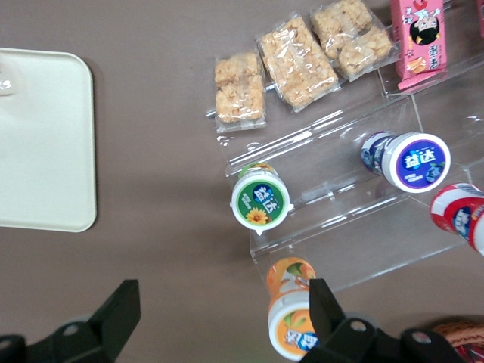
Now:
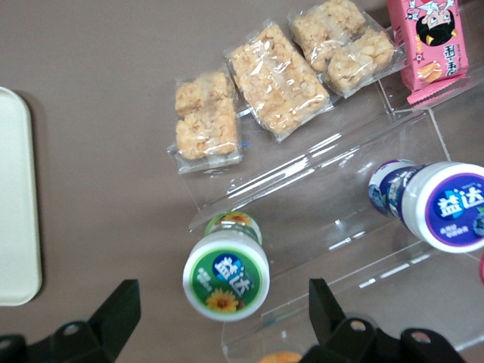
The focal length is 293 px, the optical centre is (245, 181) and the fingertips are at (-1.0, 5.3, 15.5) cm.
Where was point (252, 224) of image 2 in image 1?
[274, 172]
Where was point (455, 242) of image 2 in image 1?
[413, 185]
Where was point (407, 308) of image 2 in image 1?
[379, 232]
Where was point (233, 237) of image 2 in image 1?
[266, 174]
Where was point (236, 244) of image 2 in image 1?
[269, 178]
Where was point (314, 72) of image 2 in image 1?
[327, 58]
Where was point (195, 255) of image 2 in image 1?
[240, 185]
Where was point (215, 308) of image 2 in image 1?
[252, 220]
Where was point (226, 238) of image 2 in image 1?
[261, 174]
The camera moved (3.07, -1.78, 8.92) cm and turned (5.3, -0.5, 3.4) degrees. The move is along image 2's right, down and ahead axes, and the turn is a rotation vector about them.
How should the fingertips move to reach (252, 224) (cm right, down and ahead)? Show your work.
In image 1: (274, 172)
Lens distortion: small
With the camera's turn undone = (274, 172) rotated by (-5.3, 0.5, -3.4) degrees = (277, 197)
Shift in y = 197 - 224 = -27 px
Pixels from centre = 197 - 181 = 16 px
Depth = (focal length * move down - pixels from centre * move ahead) / shift = (293 * (-1.78) - 16 * 8.92) / (-27) = (-521.54 - 142.72) / (-27) = -664.26 / (-27) = 24.6 cm
Right of the camera = (x - centre x) * depth / focal length = (252 - 245) * 24.6 / 293 = 0.6 cm
Down from the camera = (y - centre y) * depth / focal length = (224 - 181) * 24.6 / 293 = 3.6 cm
Offset = (right, down, depth) - fingertips = (0.6, 3.6, 24.6) - (-1.0, 5.3, 15.5) = (1.6, -1.7, 9.1) cm
If I closed now, would that point be between the fingertips? no
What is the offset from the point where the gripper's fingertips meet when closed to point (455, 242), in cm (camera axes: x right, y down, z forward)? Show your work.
In image 1: (413, 185)
Lens distortion: small
With the camera's turn undone = (413, 185) rotated by (-5.3, 0.5, -3.4) degrees = (418, 202)
Shift in y = 202 - 242 = -40 px
Pixels from centre = 202 - 181 = 21 px
Depth = (focal length * move down - pixels from centre * move ahead) / shift = (293 * (-1.78) - 21 * 8.92) / (-40) = (-521.54 - 187.32) / (-40) = -708.86 / (-40) = 17.7 cm
Right of the camera: about 12.9 cm
Down from the camera: about 3.7 cm
Offset = (right, down, depth) - fingertips = (12.9, 3.7, 17.7) - (-1.0, 5.3, 15.5) = (13.9, -1.6, 2.2) cm
If I closed now, would that point be between the fingertips? no
